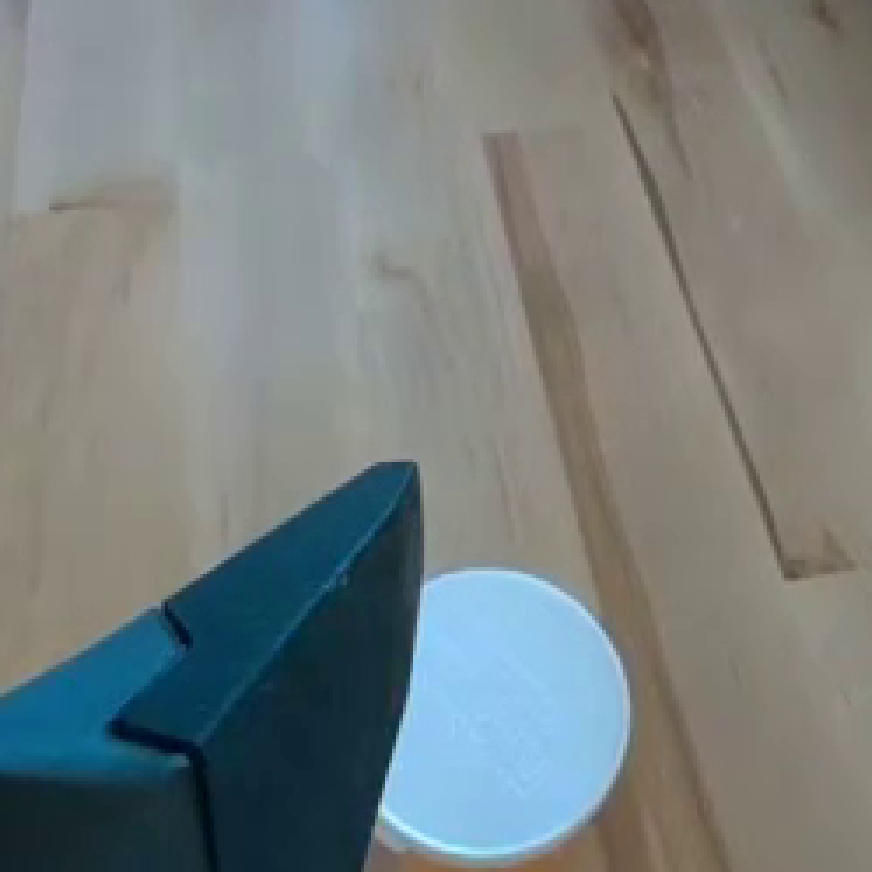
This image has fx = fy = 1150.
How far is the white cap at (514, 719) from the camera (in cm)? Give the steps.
Physical size: about 4.3 cm
Endpoints: (486, 867), (541, 578)
Size in the image = sqrt((541 - 486)^2 + (867 - 578)^2) = 294 px
Depth = focal length * physical size / size in the image = 1150 * 4.3 / 294 = 16.8 cm
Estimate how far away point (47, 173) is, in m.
0.32
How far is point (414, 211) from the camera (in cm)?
31.8
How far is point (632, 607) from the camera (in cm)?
25.3
